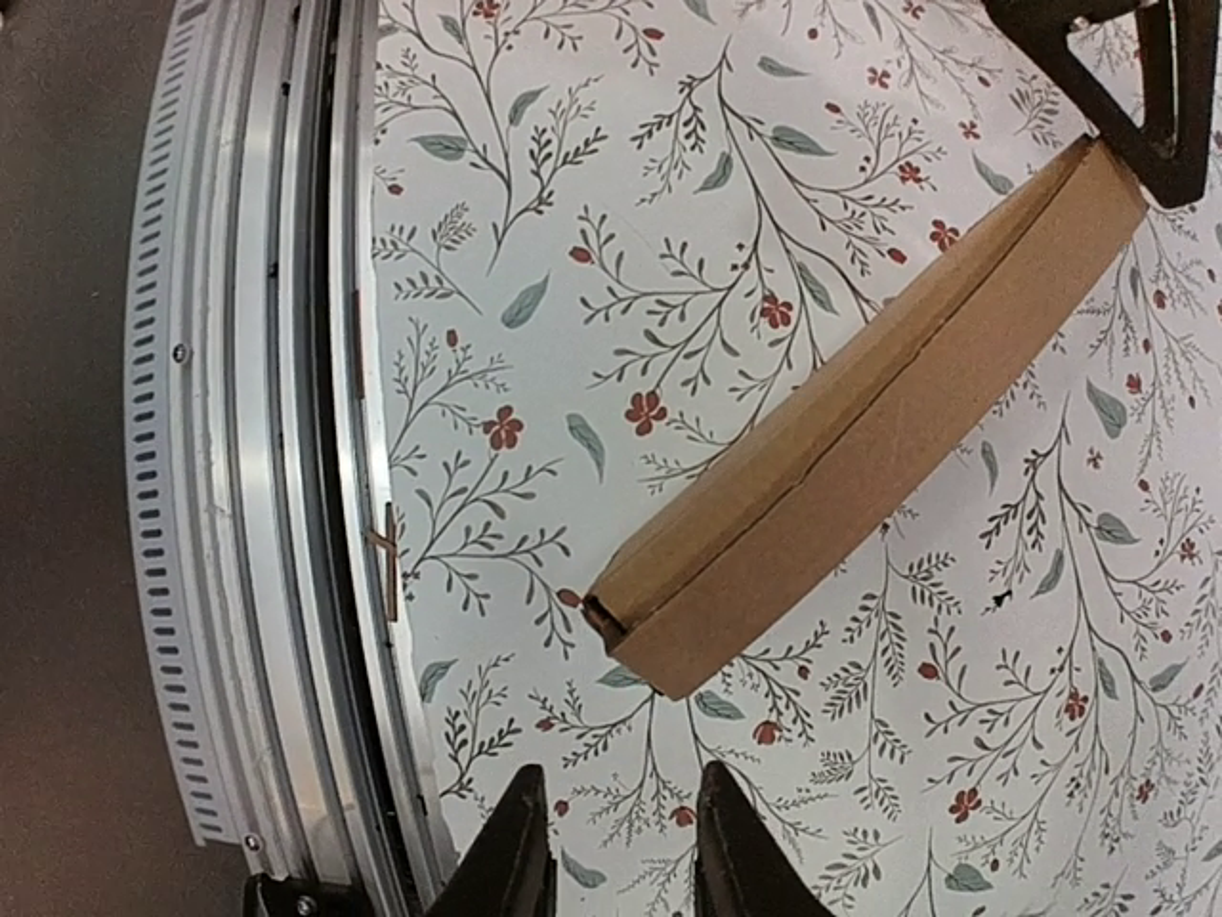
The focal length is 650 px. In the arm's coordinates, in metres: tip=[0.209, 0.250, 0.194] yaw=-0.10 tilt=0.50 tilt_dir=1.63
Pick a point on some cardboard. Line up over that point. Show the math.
Cardboard: at (795, 495)
Where the gripper would land: (655, 603)
Offset right in the image ≈ 0.035 m
Offset up in the image ≈ 0.046 m
Image right, in the arm's axes = (cos(yaw), sin(yaw)) = (cos(-0.10), sin(-0.10)) = (0.995, -0.100)
Image up, in the arm's axes = (-sin(yaw), cos(yaw)) = (0.100, 0.995)
Move = offset right × image right + offset up × image up = 0.035 × (0.995, -0.100) + 0.046 × (0.100, 0.995) = (0.039, 0.042) m
New position = tip + move = (0.209, 0.250) + (0.039, 0.042) = (0.248, 0.292) m
Distance to move = √(0.039² + 0.042²) = 0.057 m
Lined up before the move (within 0.02 m)? 0.057 ≥ 0.02, so no
